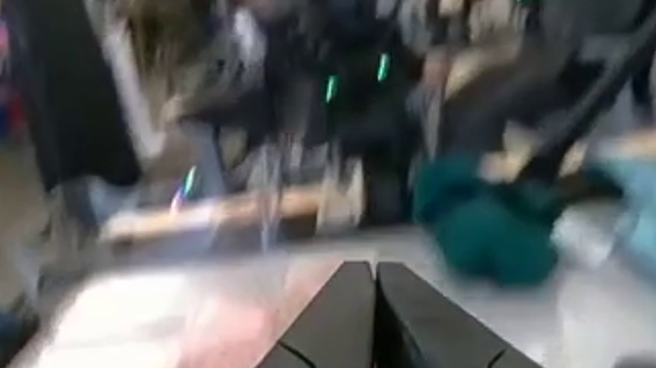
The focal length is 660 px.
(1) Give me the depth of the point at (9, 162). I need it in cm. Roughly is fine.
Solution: about 516 centimeters
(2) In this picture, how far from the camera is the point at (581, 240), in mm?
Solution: about 629 millimeters
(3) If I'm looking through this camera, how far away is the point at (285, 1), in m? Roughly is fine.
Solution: about 0.59 meters
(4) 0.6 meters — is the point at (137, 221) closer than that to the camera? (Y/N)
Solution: N
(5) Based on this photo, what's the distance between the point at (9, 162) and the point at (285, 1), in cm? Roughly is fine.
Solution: about 520 centimeters
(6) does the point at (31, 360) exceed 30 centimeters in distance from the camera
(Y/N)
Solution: Y
